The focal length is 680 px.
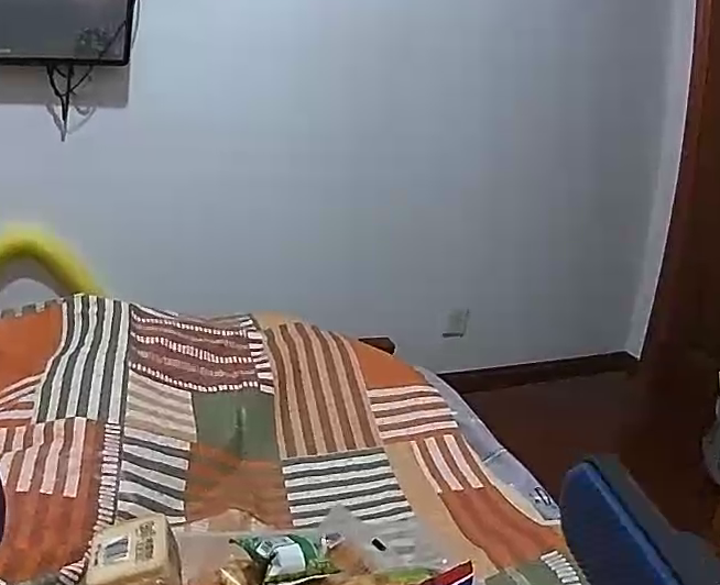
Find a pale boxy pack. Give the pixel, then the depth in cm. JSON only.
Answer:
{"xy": [132, 547], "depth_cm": 38.7}

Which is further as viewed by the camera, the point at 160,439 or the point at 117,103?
the point at 117,103

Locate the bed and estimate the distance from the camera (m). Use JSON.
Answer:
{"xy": [174, 393], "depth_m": 0.790}

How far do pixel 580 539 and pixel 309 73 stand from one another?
1677 mm

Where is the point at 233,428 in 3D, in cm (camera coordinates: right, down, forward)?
(-14.6, 16.1, 77.8)

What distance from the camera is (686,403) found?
2199 mm

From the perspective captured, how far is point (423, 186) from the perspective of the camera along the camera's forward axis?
1.92 meters

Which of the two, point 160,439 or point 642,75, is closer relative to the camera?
point 160,439

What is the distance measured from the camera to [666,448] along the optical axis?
1973 millimetres

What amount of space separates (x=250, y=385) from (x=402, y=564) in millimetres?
415

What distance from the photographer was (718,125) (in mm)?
2042

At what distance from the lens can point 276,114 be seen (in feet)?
5.47

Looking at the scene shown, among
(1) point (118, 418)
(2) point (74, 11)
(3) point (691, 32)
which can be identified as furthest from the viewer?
(3) point (691, 32)

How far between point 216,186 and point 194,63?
31.7cm

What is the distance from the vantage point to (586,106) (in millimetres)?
2076

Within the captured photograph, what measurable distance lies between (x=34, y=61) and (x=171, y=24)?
1.123 feet

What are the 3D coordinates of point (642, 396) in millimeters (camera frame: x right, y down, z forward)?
(1040, 383, 2314)

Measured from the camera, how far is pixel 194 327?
3.100 feet

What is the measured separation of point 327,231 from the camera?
1.84m
